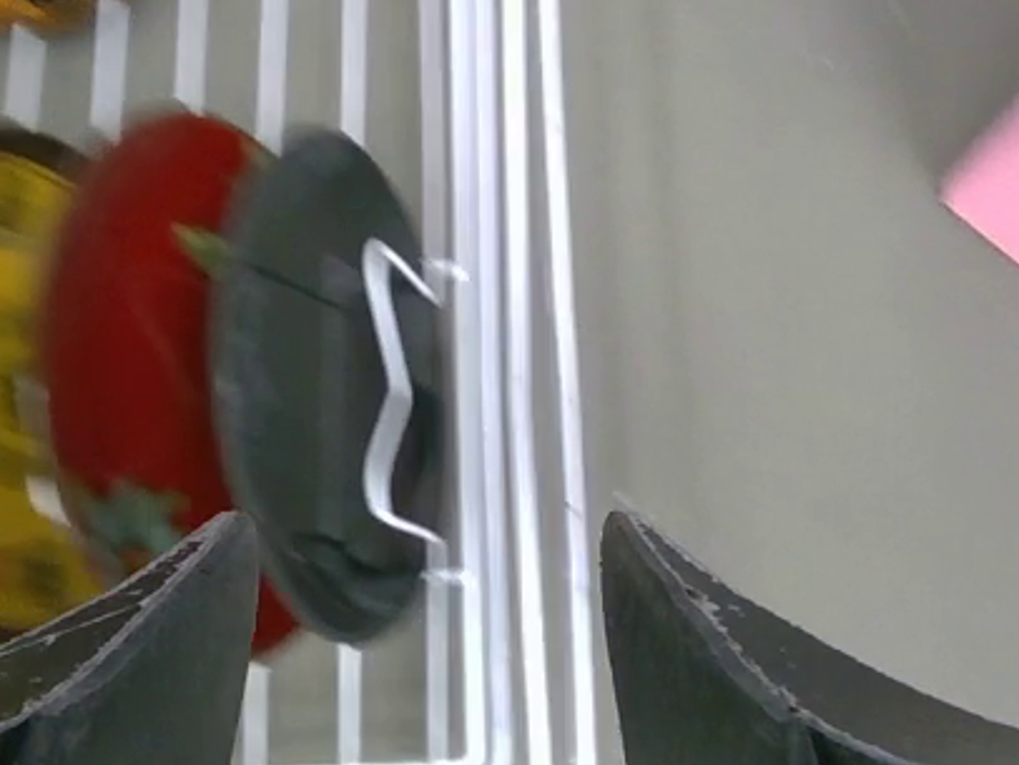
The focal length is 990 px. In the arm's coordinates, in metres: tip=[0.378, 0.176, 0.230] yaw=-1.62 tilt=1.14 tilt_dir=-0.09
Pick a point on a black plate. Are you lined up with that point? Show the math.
Black plate: at (307, 395)
Spot straight below the gripper: (388, 598)
Gap right in the picture: about -0.023 m
Gap up in the picture: about 0.050 m
Picture right, in the arm's axes = (cos(yaw), sin(yaw)) = (cos(-1.62), sin(-1.62)) = (-0.049, -0.999)
Picture up, in the arm's axes = (-sin(yaw), cos(yaw)) = (0.999, -0.049)
Move = gap right * picture right + gap up * picture up = -0.023 * (-0.049, -0.999) + 0.050 * (0.999, -0.049) = (0.051, 0.021) m
Goal = tip + move = (0.378, 0.176) + (0.051, 0.021) = (0.429, 0.197) m
Distance to move = sqrt(0.051^2 + 0.021^2) = 0.055 m
Lined up (within 0.02 m)? 0.055 >= 0.02, so no
